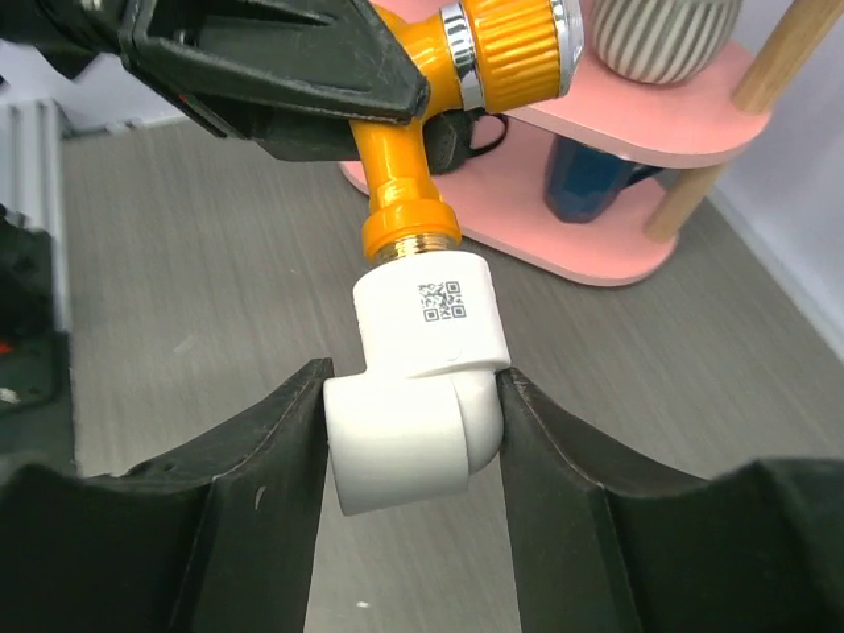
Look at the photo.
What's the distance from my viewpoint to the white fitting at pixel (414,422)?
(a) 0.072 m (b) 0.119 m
(b) 0.119 m
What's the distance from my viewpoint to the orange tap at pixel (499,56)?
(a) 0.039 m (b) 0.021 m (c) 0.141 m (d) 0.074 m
(c) 0.141 m
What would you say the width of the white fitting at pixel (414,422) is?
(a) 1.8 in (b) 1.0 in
(a) 1.8 in
